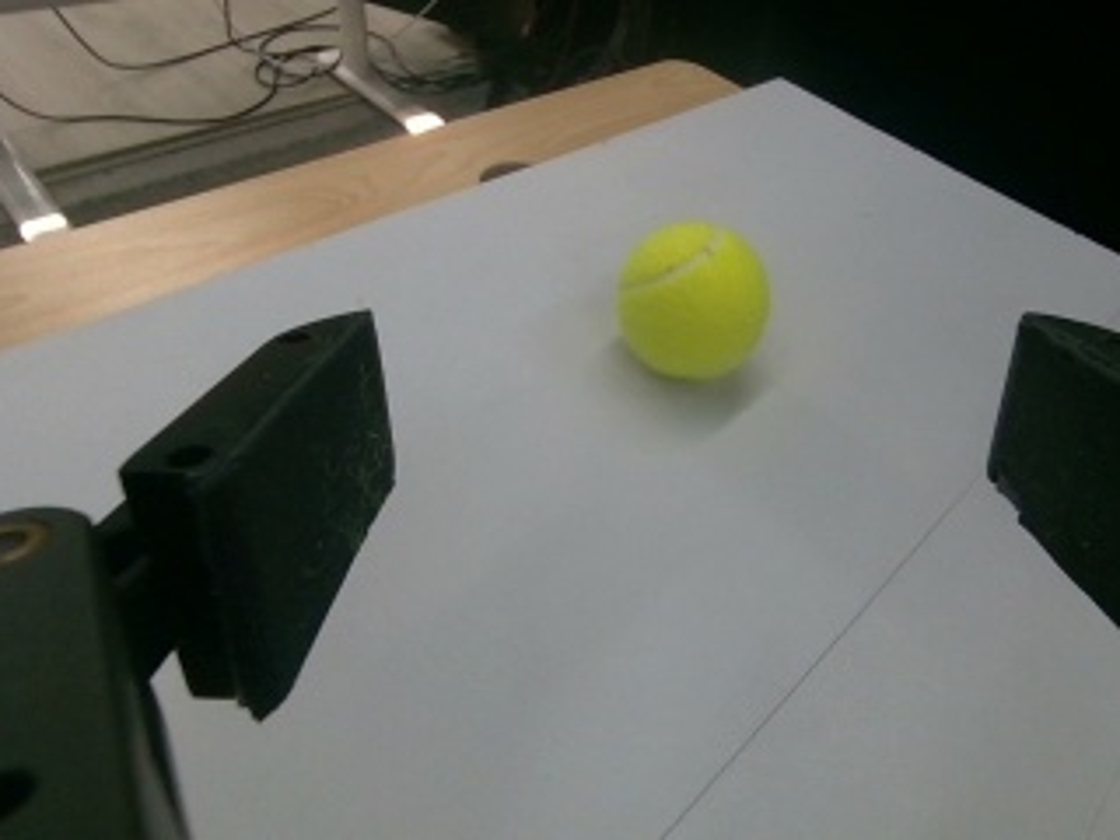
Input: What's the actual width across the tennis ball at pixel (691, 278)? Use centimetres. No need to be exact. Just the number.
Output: 6
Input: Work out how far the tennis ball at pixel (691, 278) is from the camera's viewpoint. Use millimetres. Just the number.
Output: 298
